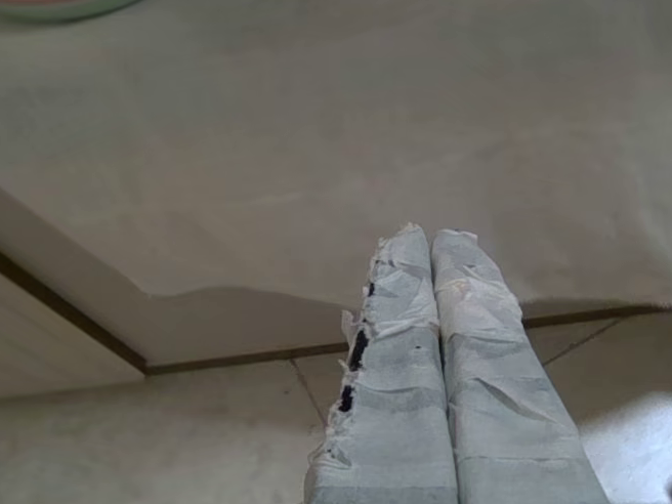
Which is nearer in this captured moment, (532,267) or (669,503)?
(532,267)

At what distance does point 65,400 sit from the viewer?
84.1 centimetres

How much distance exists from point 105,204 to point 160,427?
438 millimetres

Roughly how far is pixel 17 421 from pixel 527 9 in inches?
30.50

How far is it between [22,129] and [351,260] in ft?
0.695

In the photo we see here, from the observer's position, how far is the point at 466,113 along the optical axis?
1.198 ft

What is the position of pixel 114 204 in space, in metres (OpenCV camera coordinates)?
(-0.141, -0.030, 0.435)

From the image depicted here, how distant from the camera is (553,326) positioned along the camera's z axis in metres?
0.723

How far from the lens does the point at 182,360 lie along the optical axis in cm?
76.9

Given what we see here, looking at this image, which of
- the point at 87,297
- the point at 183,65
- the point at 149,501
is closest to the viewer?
the point at 183,65

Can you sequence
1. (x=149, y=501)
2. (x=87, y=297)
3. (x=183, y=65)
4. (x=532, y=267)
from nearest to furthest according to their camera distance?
(x=183, y=65) → (x=532, y=267) → (x=87, y=297) → (x=149, y=501)

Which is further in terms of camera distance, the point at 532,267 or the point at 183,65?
the point at 532,267

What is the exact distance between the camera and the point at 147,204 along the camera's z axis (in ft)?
1.406

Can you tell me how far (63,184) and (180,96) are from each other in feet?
0.348

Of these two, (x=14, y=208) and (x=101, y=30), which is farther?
(x=14, y=208)

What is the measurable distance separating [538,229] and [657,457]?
0.397 m

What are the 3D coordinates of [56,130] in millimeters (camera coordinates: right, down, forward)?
(-162, -70, 402)

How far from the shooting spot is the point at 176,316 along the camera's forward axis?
0.656 m

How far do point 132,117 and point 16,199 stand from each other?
120 mm

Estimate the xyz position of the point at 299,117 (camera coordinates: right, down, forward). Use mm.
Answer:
(-20, -74, 376)

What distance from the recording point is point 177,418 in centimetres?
79.9

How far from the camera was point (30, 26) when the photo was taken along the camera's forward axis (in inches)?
14.89

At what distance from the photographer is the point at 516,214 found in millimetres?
398
